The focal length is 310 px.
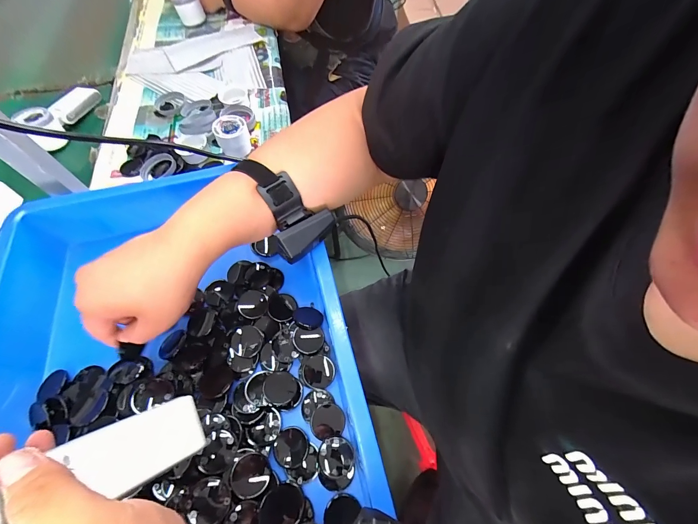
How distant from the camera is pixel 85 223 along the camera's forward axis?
42.7cm

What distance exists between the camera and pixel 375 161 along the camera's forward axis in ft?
1.242

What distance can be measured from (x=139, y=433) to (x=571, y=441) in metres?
0.296

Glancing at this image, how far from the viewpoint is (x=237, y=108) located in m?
0.585

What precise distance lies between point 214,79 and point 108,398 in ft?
2.053

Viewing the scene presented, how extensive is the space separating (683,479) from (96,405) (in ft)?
1.563

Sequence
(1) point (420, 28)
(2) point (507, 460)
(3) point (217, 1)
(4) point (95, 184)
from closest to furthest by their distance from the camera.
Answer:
(2) point (507, 460)
(1) point (420, 28)
(4) point (95, 184)
(3) point (217, 1)

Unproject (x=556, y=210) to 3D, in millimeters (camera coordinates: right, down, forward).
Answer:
(148, -37, 218)

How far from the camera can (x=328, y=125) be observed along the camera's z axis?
36.3 cm

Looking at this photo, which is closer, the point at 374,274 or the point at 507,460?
the point at 507,460

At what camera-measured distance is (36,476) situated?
5.42 inches

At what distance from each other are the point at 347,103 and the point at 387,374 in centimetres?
40.1

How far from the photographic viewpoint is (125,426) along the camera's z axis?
19.7 cm

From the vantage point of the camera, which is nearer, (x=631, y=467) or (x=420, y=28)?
(x=631, y=467)

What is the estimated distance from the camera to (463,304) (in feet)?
1.094

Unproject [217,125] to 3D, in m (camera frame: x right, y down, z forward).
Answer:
(-0.219, -0.226, 0.513)

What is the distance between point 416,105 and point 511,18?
0.101 meters

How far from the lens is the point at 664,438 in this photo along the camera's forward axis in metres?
0.174

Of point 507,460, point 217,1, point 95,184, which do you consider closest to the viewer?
point 507,460

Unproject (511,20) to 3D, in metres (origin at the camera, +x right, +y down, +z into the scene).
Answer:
(0.107, -0.158, 0.202)

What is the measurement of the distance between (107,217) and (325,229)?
1.070ft

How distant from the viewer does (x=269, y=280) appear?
1.377 feet

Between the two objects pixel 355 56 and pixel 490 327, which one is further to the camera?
pixel 355 56
